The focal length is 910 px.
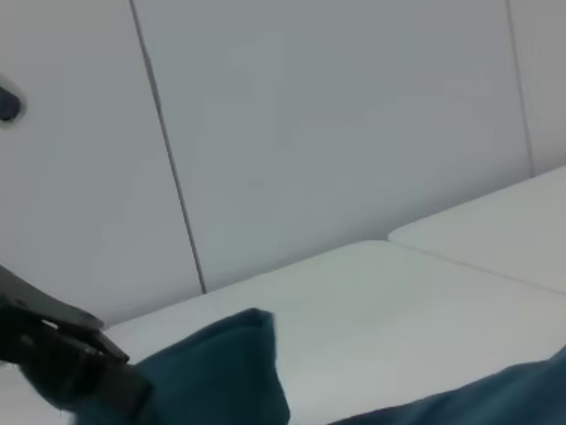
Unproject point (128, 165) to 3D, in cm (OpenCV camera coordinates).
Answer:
(-14.0, -4.2, 81.7)

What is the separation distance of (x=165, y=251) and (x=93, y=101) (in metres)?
0.155

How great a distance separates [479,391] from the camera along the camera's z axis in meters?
0.533

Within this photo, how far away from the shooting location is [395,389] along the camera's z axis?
0.584m

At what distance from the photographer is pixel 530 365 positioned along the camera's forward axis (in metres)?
0.558

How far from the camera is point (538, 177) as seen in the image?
0.971 meters

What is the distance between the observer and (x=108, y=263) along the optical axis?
0.824 m

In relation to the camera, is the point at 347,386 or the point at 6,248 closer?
the point at 347,386

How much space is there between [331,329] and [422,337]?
78mm

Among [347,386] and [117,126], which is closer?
[347,386]

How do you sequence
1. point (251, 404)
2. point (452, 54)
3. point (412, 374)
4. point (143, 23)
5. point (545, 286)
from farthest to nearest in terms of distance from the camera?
point (452, 54) → point (143, 23) → point (545, 286) → point (412, 374) → point (251, 404)

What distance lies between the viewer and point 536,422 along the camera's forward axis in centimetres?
50.2

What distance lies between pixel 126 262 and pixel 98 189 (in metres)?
0.073

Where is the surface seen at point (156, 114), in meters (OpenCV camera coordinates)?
(-0.115, -0.089, 0.820)

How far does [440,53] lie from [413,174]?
12.4 centimetres

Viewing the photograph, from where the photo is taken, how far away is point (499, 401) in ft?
1.719

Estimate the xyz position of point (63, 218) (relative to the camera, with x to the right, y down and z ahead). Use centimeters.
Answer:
(-19.6, 0.5, 80.1)

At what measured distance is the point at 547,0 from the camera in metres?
0.968

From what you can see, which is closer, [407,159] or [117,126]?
[117,126]

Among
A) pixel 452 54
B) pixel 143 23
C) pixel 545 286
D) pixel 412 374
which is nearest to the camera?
pixel 412 374

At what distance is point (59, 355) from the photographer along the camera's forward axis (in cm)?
42.9

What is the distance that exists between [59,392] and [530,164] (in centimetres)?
69.3

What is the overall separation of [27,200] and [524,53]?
530 mm
